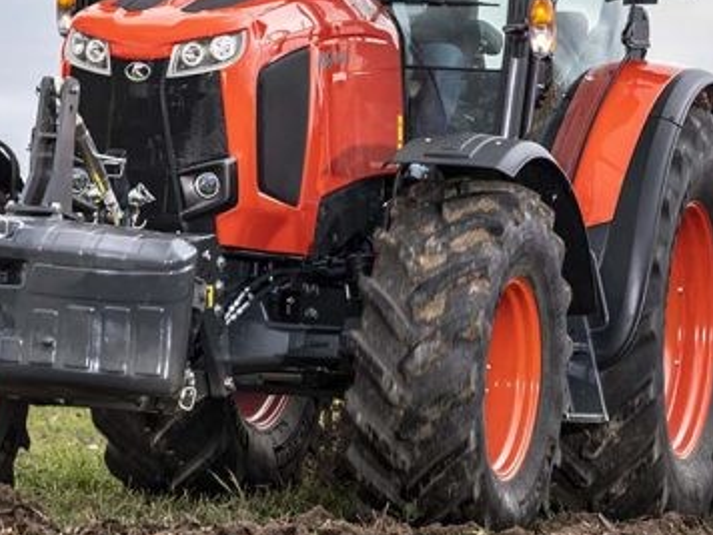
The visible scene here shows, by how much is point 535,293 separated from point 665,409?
1840 millimetres

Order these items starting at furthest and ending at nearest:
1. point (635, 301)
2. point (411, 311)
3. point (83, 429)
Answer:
point (83, 429) → point (635, 301) → point (411, 311)

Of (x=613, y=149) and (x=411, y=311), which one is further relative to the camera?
(x=613, y=149)

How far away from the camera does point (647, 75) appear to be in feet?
31.6

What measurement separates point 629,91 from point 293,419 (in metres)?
2.45

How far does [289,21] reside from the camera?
26.9 ft

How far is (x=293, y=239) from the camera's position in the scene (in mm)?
8208

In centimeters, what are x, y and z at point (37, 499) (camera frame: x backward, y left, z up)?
(-849, 125, -91)

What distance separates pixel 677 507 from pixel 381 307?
8.86ft

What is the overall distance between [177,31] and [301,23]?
48cm

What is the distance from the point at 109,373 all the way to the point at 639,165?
2.98 m

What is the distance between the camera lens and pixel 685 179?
31.1 ft

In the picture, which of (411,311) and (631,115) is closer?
(411,311)

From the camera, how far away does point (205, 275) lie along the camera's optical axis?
770cm

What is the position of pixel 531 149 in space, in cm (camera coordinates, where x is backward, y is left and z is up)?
(-790, -65, 44)

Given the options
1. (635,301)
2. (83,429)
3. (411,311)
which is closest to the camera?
(411,311)

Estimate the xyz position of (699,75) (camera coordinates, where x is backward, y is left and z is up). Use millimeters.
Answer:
(-9883, -1611, 900)

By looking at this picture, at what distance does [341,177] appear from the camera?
8397 mm

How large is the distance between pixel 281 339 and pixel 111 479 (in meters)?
2.78

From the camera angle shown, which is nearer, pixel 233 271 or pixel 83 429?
pixel 233 271

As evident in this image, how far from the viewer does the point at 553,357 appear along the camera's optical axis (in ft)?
26.7

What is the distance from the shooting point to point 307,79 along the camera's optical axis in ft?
26.9

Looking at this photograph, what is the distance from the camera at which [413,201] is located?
25.6 ft
